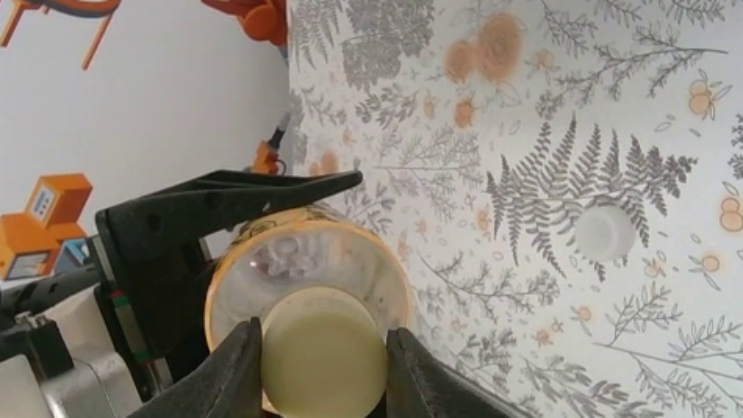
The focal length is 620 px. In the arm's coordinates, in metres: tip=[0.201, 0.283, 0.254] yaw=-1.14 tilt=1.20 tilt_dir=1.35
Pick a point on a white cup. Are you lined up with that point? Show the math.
White cup: pixel (302, 257)
Where the gripper would land if it went straight down: (327, 335)
Offset right in the picture ≈ -0.029 m
Offset up in the picture ≈ 0.011 m
Picture right, in the arm's axes = (cos(yaw), sin(yaw)) = (cos(-1.14), sin(-1.14)) = (0.418, -0.909)
Picture up, in the arm's axes = (-sin(yaw), cos(yaw)) = (0.909, 0.418)
Move = offset right × picture right + offset up × picture up = -0.029 × (0.418, -0.909) + 0.011 × (0.909, 0.418) = (-0.002, 0.031) m
Target = tip + move = (0.201, 0.283) + (-0.002, 0.031) = (0.199, 0.314) m
Distance to move = √((-0.002)² + 0.031²) = 0.031 m
Lined up (within 0.02 m)? 0.031 ≥ 0.02, so no
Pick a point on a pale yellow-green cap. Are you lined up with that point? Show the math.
Pale yellow-green cap: pixel (324, 381)
Where the gripper would land if it went straight down: (327, 335)
Offset right in the picture ≈ 0.006 m
Offset up in the picture ≈ -0.008 m
Picture right, in the arm's axes = (cos(yaw), sin(yaw)) = (cos(-1.14), sin(-1.14)) = (0.418, -0.909)
Picture up, in the arm's axes = (-sin(yaw), cos(yaw)) = (0.909, 0.418)
Move = offset right × picture right + offset up × picture up = 0.006 × (0.418, -0.909) + (-0.008) × (0.909, 0.418) = (-0.005, -0.009) m
Target = tip + move = (0.201, 0.283) + (-0.005, -0.009) = (0.196, 0.274) m
Distance to move = √((-0.005)² + (-0.009)²) = 0.010 m
Lined up (within 0.02 m)? 0.010 < 0.02, so yes
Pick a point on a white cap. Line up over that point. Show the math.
White cap: pixel (606, 232)
Where the gripper would land if it went straight down: (327, 335)
Offset right in the picture ≈ -0.122 m (measured parallel to the ground, though from here the point appears right of the landing spot)
Offset up in the picture ≈ -0.023 m (measured parallel to the ground, though from here the point appears above the landing spot)
Picture right, in the arm's axes = (cos(yaw), sin(yaw)) = (cos(-1.14), sin(-1.14)) = (0.418, -0.909)
Picture up, in the arm's axes = (-sin(yaw), cos(yaw)) = (0.909, 0.418)
Move = offset right × picture right + offset up × picture up = -0.122 × (0.418, -0.909) + (-0.023) × (0.909, 0.418) = (-0.072, 0.101) m
Target = tip + move = (0.201, 0.283) + (-0.072, 0.101) = (0.129, 0.384) m
Distance to move = √((-0.072)² + 0.101²) = 0.124 m
Lined up already (within 0.02 m)? 0.124 ≥ 0.02, so no
